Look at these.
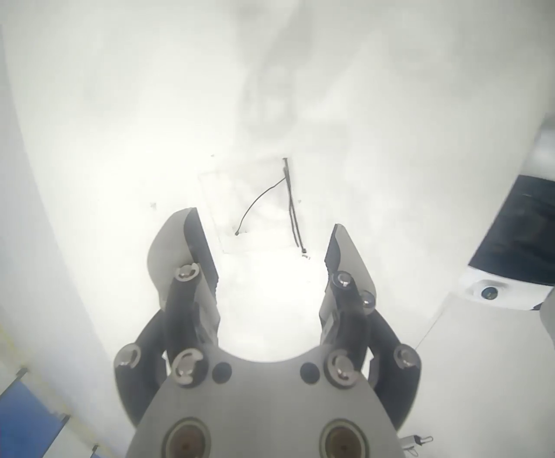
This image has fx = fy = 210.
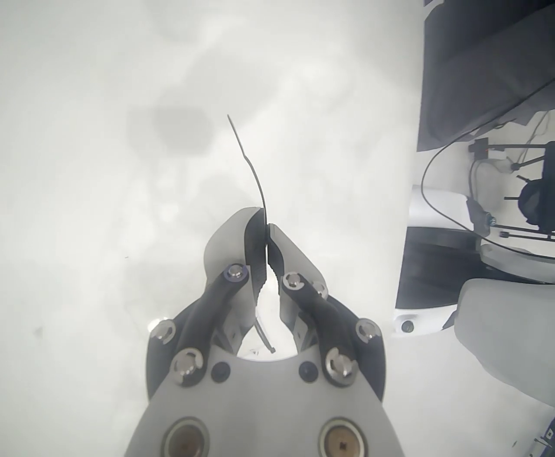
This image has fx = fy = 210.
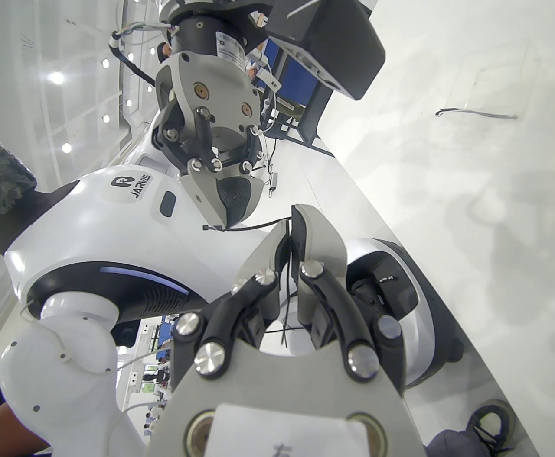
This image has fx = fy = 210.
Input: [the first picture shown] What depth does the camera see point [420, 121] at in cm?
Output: 18.9 cm, roughly.
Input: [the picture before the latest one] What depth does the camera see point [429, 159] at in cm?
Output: I'd estimate 106.0 cm.
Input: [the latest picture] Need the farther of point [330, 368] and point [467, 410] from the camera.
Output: Point [467, 410] is further away.
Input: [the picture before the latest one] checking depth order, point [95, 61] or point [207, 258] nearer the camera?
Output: I'd say point [207, 258].
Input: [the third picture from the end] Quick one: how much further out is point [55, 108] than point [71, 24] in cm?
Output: Point [55, 108] sits 4.1 cm further back.
